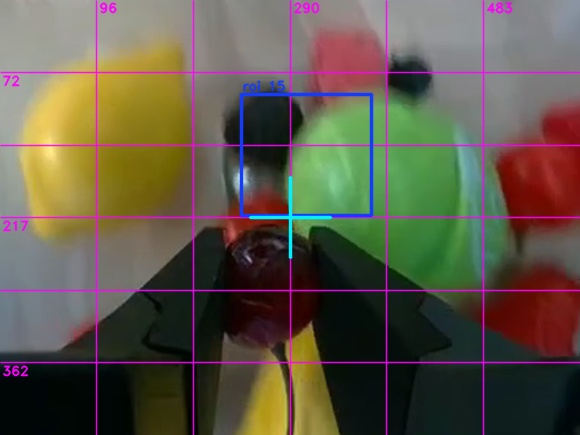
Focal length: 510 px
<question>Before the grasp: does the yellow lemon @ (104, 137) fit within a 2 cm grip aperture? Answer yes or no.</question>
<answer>No</answer>
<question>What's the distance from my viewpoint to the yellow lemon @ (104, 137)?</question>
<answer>12 cm</answer>
